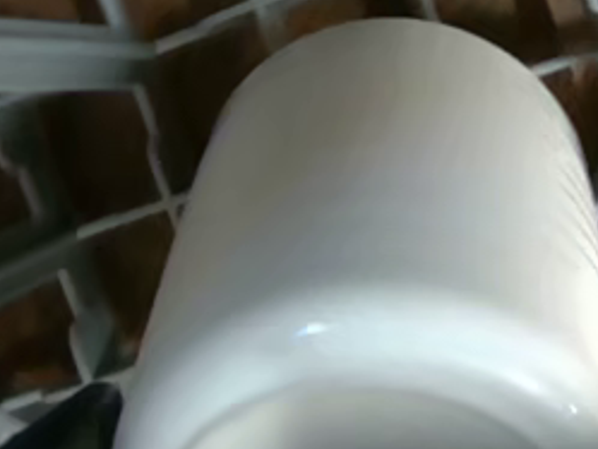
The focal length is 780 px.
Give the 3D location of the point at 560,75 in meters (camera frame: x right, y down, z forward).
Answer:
(0.067, -0.038, 0.190)

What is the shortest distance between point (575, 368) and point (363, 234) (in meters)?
0.02

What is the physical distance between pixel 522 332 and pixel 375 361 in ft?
0.04

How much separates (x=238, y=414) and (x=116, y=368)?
157 millimetres

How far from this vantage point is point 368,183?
0.276 feet

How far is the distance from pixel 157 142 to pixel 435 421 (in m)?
0.15

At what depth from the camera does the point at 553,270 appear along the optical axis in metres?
0.08

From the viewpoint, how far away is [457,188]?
0.08 meters

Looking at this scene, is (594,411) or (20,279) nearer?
(594,411)

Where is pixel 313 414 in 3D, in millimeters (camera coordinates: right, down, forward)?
(2, 17, 73)

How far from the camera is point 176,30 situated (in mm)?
207

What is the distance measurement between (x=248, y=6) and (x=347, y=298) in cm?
14.0

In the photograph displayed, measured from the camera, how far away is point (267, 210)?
8.6 centimetres

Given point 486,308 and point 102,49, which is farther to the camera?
point 102,49

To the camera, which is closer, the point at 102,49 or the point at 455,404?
the point at 455,404

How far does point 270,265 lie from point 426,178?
2.0 cm

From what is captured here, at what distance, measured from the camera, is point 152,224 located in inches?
8.53

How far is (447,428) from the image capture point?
0.07 m

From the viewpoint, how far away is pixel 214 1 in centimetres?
20.4

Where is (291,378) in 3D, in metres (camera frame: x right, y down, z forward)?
(0.000, 0.013, 0.071)

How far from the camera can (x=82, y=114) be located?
213mm
